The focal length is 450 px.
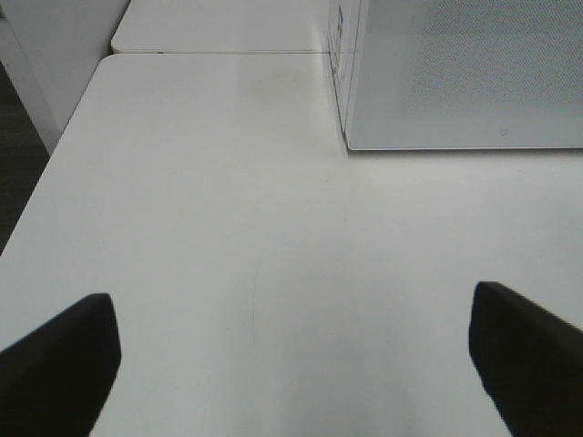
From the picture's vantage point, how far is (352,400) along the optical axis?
359mm

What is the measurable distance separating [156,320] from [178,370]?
0.173 feet

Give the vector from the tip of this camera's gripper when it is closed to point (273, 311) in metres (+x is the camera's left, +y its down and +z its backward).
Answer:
(0.015, 0.072, -0.291)

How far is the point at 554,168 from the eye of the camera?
0.544 metres

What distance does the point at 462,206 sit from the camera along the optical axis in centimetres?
50.2

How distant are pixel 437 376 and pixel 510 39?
1.059 feet

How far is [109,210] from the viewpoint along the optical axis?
49.4cm

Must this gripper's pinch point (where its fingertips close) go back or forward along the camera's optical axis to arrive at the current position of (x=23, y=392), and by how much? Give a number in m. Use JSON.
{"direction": "back", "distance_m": 0.040}

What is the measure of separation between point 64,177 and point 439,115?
1.436ft

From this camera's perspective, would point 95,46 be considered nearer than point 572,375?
No

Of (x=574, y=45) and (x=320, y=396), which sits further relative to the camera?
(x=574, y=45)

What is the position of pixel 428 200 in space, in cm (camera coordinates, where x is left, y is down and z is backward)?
(-15.6, 0.2, -50.6)

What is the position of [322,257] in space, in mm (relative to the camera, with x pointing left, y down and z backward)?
(-33, 59, -454)

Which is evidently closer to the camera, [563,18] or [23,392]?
[23,392]

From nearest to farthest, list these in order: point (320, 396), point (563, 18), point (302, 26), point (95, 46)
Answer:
point (320, 396)
point (563, 18)
point (95, 46)
point (302, 26)

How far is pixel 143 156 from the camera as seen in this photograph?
0.554 metres

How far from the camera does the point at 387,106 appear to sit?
0.496m

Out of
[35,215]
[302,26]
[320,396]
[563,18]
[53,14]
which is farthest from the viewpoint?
[302,26]

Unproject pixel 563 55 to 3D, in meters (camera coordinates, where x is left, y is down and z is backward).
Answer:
(-0.275, -0.144, -0.457)

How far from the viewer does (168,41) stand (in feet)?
2.436

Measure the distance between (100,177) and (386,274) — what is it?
0.342 metres

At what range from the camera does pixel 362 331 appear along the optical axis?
399 millimetres

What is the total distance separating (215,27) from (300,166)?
372mm

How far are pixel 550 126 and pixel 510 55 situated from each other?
4.86 inches

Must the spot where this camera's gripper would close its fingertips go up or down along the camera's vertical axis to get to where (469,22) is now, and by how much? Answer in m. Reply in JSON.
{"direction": "up", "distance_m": 0.197}

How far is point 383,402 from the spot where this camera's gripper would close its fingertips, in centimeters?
28.1

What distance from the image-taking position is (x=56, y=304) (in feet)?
1.362
